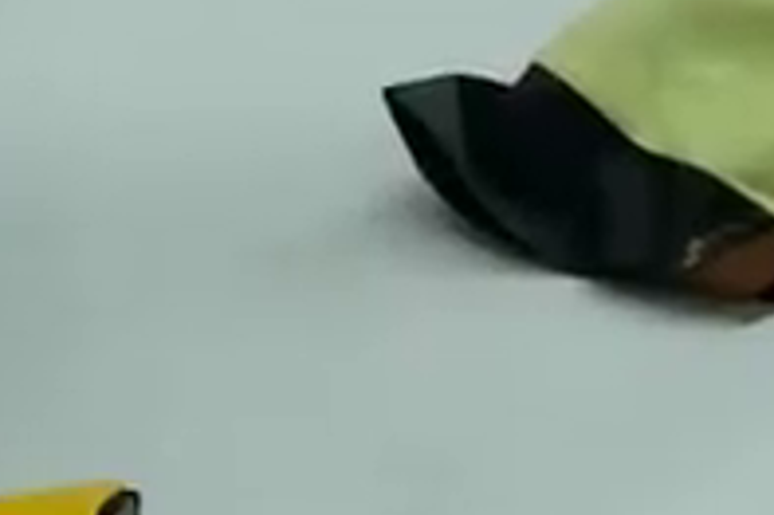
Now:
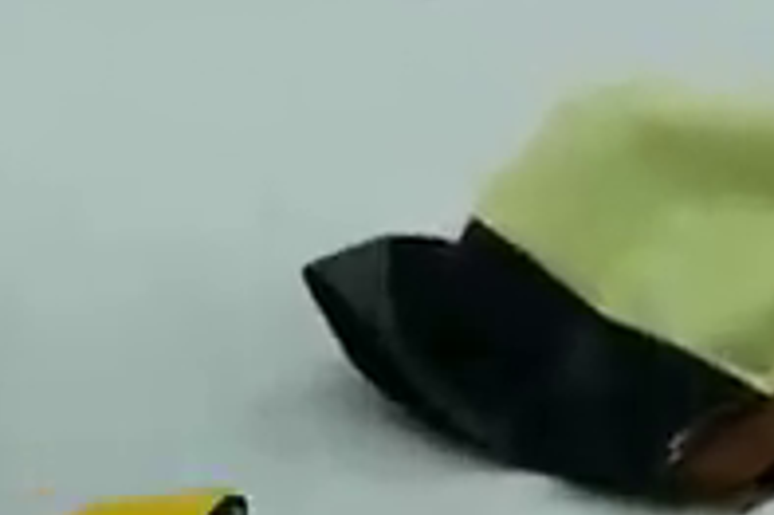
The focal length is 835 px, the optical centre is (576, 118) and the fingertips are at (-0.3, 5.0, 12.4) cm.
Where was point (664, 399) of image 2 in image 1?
[687, 213]
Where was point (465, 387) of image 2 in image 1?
[516, 197]
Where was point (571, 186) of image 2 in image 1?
[620, 40]
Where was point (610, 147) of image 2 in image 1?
[658, 10]
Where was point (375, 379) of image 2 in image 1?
[440, 189]
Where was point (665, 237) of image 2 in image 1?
[699, 86]
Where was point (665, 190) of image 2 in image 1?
[703, 48]
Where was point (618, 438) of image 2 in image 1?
[645, 244]
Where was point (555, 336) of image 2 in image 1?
[597, 161]
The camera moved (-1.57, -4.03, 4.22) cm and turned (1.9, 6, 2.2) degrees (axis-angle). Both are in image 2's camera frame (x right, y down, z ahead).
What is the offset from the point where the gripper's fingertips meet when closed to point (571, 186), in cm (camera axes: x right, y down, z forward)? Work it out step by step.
In image 1: (620, 40)
Lens distortion: small
Without the rotation = (620, 40) rotated by (-1.9, -6, -2.2) degrees = (530, 68)
Disparity in y = 68 - 186 = -118 px
Pixels from centre = 68 - 118 = -50 px
Depth = (focal length · move down - pixels from centre · move ahead) / disparity = (835 · (-4.03) - (-50) · 4.22) / (-118) = (-3365.05 - (-211)) / (-118) = -3154.05 / (-118) = 26.7 cm
Right of the camera = (x - centre x) · depth / focal length = (571 - 576) · 26.7 / 835 = -0.2 cm
Down from the camera = (y - centre y) · depth / focal length = (186 - 118) · 26.7 / 835 = 2.2 cm
Offset = (right, down, depth) - fingertips = (-0.2, 2.2, 26.7) - (-0.3, 5.0, 12.4) = (0.1, -2.8, 14.3) cm
Would closing now pinch that exact spot? no
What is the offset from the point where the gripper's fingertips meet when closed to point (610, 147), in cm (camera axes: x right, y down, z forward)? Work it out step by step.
In image 1: (658, 10)
Lens distortion: small
Without the rotation = (658, 10) rotated by (-1.9, -6, -2.2) degrees = (567, 37)
Disparity in y = 37 - 147 = -110 px
Pixels from centre = 37 - 118 = -81 px
Depth = (focal length · move down - pixels from centre · move ahead) / disparity = (835 · (-4.03) - (-81) · 4.22) / (-110) = (-3365.05 - (-341.82)) / (-110) = -3023.23 / (-110) = 27.5 cm
Right of the camera = (x - centre x) · depth / focal length = (610 - 576) · 27.5 / 835 = 1.1 cm
Down from the camera = (y - centre y) · depth / focal length = (147 - 118) · 27.5 / 835 = 1.0 cm
Offset = (right, down, depth) - fingertips = (1.1, 1.0, 27.5) - (-0.3, 5.0, 12.4) = (1.4, -4.0, 15.1) cm
Would closing now pinch that exact spot? no
